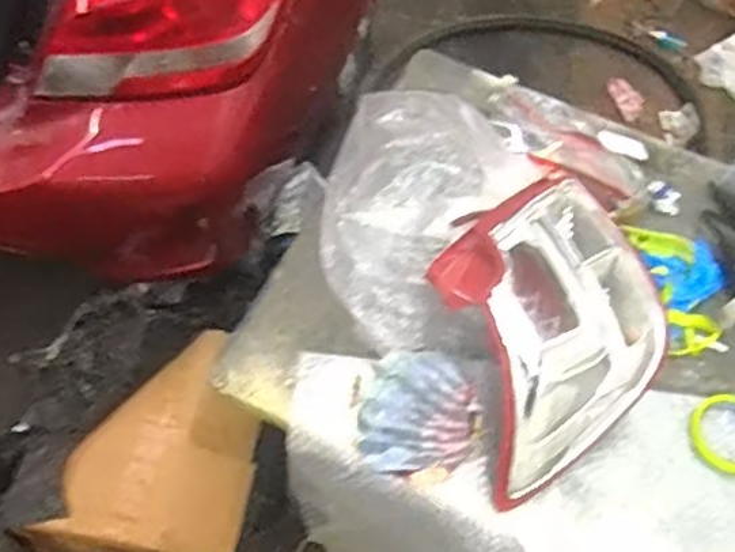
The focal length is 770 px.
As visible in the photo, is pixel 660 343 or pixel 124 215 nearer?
pixel 660 343

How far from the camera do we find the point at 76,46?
104.7cm

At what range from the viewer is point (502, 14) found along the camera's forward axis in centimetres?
237.1

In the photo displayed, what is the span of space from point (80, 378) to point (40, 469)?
0.515 ft

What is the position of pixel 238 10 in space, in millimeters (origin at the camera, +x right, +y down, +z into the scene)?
(-184, -378, 1103)

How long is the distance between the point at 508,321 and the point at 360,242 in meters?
0.252

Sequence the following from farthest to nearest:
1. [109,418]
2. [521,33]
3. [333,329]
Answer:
[521,33] > [109,418] > [333,329]

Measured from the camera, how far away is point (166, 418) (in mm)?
1324

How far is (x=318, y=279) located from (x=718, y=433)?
21.43 inches

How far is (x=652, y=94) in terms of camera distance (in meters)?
2.172

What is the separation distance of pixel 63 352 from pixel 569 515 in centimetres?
86.7

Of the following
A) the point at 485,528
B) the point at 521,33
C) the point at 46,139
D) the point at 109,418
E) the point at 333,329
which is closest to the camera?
the point at 485,528

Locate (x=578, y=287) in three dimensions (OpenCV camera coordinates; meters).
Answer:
(0.253, 0.014, 0.930)

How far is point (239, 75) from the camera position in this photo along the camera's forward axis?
3.714 ft

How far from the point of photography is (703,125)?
2.152 m

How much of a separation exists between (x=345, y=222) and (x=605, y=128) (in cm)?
46.9

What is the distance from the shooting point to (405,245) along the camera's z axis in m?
1.075

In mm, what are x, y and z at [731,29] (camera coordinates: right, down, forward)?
(1123, -761, 2391)

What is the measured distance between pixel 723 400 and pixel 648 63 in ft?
4.864

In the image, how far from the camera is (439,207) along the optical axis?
1.115 meters

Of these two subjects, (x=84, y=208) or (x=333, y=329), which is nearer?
(x=333, y=329)

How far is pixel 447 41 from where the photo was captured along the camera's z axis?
2.341m

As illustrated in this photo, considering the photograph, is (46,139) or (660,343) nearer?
(660,343)
